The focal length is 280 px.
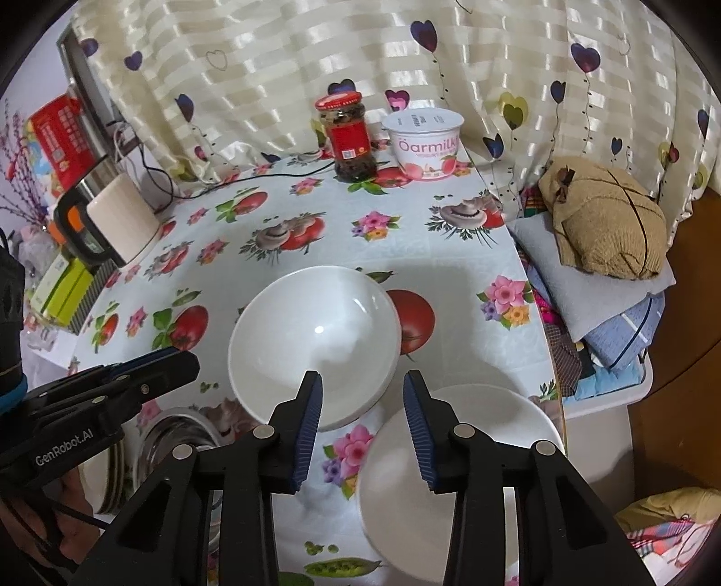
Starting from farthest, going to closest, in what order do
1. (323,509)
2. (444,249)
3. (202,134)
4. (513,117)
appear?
(202,134), (513,117), (444,249), (323,509)

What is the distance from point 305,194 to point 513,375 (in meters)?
0.369

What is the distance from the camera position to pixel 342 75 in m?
0.330

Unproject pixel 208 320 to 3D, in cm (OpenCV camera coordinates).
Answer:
(-17.5, 1.6, 28.8)

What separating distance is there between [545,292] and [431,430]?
1.609 ft

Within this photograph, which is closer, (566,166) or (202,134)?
(566,166)

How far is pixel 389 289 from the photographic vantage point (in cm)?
25.8

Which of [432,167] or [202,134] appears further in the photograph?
[202,134]

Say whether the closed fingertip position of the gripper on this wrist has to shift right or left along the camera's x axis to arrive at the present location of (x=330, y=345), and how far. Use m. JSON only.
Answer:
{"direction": "left", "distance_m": 0.022}

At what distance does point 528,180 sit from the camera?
0.457m

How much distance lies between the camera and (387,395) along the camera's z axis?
20.2cm

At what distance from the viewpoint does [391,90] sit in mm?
376

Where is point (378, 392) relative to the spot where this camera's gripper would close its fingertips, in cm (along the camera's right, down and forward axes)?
(0.9, 0.8, 0.9)

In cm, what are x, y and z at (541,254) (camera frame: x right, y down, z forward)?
(33.8, -9.6, 43.0)

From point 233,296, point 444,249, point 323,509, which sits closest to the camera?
point 323,509

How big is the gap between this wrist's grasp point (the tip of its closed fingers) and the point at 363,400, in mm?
15

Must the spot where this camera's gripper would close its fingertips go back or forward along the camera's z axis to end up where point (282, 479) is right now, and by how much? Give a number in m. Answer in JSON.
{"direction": "back", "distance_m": 0.067}

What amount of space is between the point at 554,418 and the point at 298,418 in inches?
7.02

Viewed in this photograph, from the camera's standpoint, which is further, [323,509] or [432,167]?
[432,167]

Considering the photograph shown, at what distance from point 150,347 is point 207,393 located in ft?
0.467

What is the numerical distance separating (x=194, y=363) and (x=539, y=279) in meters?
0.546

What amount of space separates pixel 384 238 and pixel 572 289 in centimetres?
35.0

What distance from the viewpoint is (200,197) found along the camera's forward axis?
0.523 m

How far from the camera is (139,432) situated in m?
0.219

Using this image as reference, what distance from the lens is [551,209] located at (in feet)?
1.352

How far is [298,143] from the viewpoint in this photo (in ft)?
1.540

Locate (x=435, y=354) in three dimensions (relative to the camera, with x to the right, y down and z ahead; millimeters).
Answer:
(60, 37, 212)
